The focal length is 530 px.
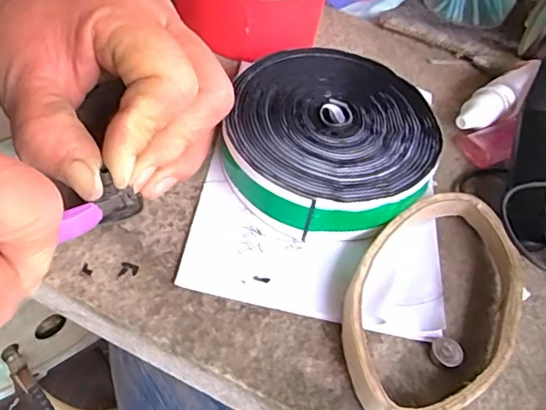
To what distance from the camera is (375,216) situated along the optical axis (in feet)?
0.732

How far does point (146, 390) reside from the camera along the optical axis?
0.335m

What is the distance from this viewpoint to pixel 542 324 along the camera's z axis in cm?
22.0

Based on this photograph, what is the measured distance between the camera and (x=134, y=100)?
7.83 inches

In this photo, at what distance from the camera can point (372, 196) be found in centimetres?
21.4

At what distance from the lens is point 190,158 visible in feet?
0.762

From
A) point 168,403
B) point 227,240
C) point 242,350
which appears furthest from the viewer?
point 168,403

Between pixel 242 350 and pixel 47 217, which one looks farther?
pixel 242 350

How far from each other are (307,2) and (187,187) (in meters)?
0.128

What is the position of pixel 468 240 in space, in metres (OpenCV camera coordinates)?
(0.086, 0.016, 0.244)

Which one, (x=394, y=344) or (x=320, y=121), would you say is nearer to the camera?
(x=394, y=344)

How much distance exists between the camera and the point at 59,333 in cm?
97.4

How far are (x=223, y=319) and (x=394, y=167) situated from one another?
0.096 metres

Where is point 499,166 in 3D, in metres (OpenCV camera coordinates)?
(0.108, -0.018, 0.270)

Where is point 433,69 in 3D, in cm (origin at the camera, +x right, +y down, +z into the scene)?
(9.3, -7.9, 32.6)

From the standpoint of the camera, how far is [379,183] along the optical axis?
22.0cm

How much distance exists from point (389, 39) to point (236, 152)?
6.48 inches

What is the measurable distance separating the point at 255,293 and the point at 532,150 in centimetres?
14.9

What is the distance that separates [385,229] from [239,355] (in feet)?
0.264

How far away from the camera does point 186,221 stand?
0.228 metres

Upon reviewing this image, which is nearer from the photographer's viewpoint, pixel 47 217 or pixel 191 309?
pixel 47 217

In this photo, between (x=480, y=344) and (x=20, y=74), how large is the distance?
0.210m

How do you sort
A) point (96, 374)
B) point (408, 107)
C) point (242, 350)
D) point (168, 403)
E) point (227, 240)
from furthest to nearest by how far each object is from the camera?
point (96, 374)
point (168, 403)
point (408, 107)
point (227, 240)
point (242, 350)
